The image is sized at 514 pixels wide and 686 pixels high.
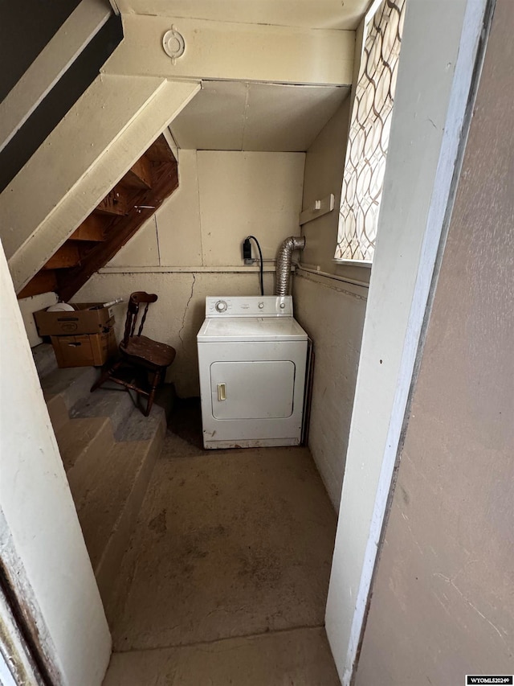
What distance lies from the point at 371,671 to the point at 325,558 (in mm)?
567

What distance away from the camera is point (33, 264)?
1.43 metres

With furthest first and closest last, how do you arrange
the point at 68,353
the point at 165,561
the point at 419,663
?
the point at 68,353
the point at 165,561
the point at 419,663

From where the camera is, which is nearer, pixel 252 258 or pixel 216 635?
pixel 216 635

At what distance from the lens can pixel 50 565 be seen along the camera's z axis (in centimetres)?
63

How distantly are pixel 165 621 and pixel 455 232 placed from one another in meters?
1.55

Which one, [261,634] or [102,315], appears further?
[102,315]

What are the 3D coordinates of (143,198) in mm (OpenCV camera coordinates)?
(-914, -1163, 2193)

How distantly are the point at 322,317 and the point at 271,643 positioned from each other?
1.45 meters

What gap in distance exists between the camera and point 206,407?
1.88 m

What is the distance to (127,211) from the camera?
2191 millimetres

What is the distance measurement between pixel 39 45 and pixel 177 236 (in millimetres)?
1311

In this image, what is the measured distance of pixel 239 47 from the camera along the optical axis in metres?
1.18

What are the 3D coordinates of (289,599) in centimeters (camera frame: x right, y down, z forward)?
(13, 106, 113)

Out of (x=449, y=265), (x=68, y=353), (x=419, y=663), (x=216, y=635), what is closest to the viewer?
(x=449, y=265)

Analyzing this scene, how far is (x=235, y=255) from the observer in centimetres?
239

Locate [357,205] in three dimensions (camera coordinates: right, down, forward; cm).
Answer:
(47, -63, 126)

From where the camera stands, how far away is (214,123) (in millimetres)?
1706

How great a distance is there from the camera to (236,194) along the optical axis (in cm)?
224

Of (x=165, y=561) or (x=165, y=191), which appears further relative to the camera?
(x=165, y=191)

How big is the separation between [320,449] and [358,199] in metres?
1.41

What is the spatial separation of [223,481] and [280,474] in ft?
1.21

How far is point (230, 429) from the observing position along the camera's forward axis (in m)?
1.94
